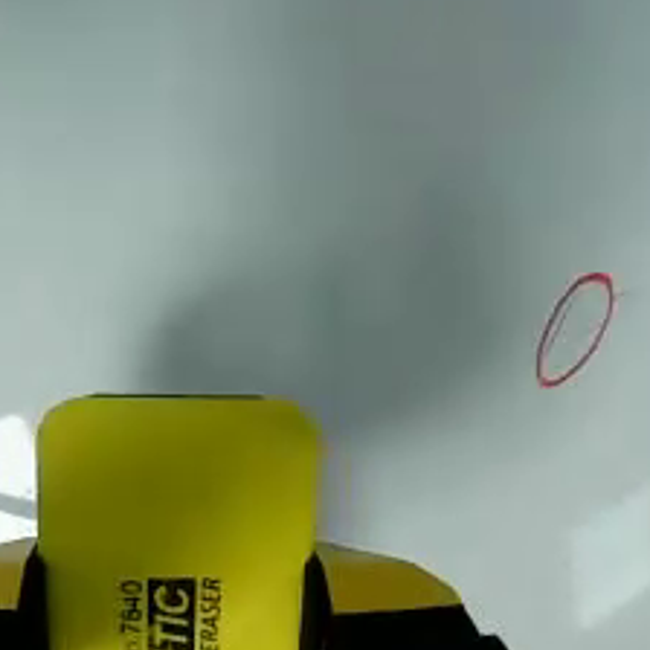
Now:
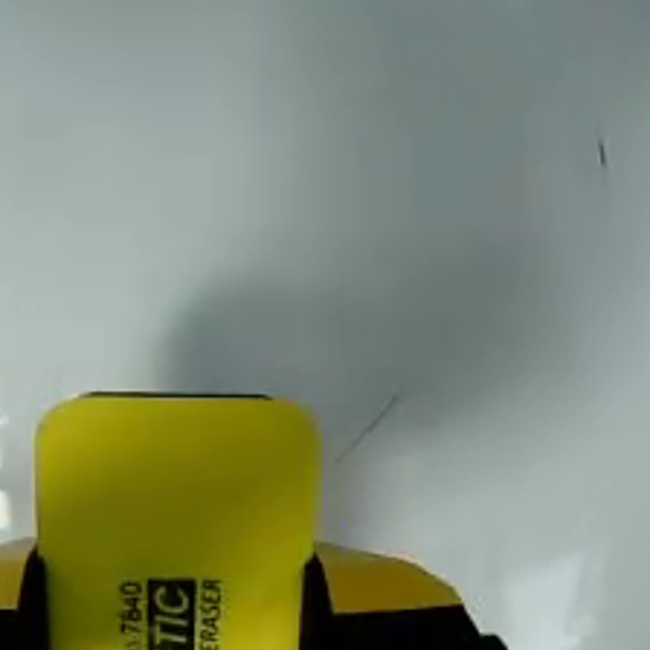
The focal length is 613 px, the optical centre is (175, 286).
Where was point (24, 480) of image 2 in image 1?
hidden
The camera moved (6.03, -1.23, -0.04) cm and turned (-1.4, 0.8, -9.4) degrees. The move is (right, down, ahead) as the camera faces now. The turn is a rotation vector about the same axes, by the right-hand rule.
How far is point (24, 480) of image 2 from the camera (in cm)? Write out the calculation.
Same point in image 1: hidden, so can't triangulate
Estimated depth ≈ 17.3 cm
